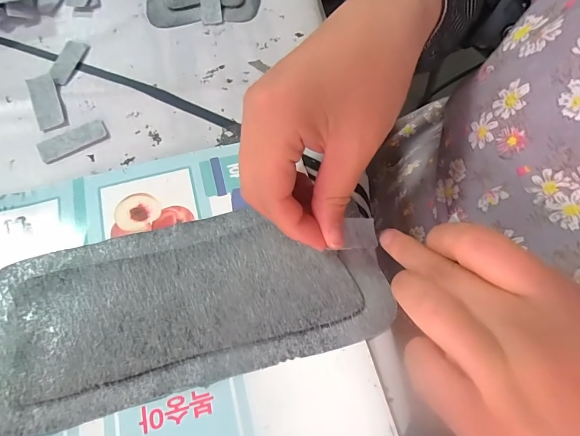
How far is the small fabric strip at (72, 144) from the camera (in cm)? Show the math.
Opposite edges: (40, 155), (105, 127)
Physical size ~ 5.2 cm
Apparent size = sqrt((105 - 40)**2 + (155 - 127)**2) = 71 px
Focal length ~ 360 px
Distance = focal length * physical size / apparent size = 360 * 5.2 / 71 = 26.4 cm
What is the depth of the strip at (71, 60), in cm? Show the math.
Opposite edges: (82, 42), (55, 84)
Physical size ~ 4.0 cm
Apparent size = sqrt((82 - 55)**2 + (84 - 42)**2) = 50 px
Distance = focal length * physical size / apparent size = 360 * 4.0 / 50 = 28.8 cm
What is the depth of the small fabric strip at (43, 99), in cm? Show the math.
Opposite edges: (38, 76), (54, 129)
Physical size ~ 4.2 cm
Apparent size = sqrt((54 - 38)**2 + (129 - 76)**2) = 55 px
Distance = focal length * physical size / apparent size = 360 * 4.2 / 55 = 27.5 cm
